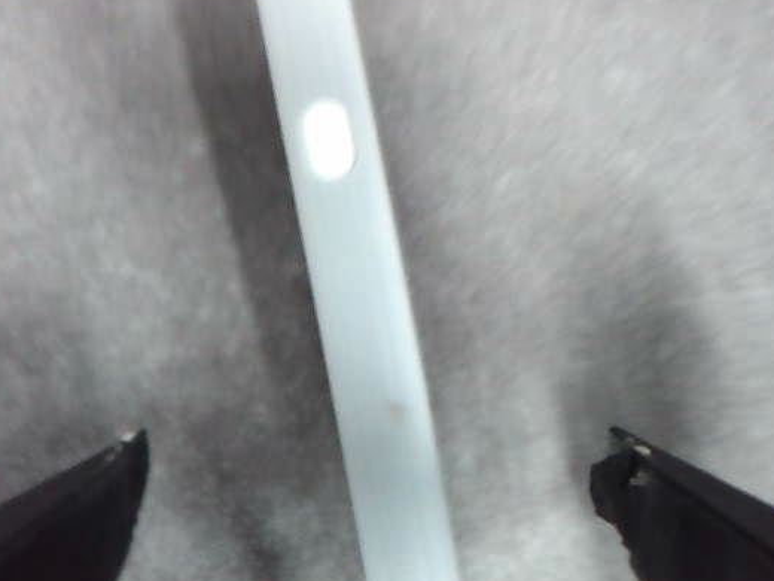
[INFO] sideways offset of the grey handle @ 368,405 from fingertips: left: 0.3 centimetres
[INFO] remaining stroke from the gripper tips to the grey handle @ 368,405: 1.4 centimetres
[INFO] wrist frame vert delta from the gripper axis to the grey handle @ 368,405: up: 0.7 centimetres
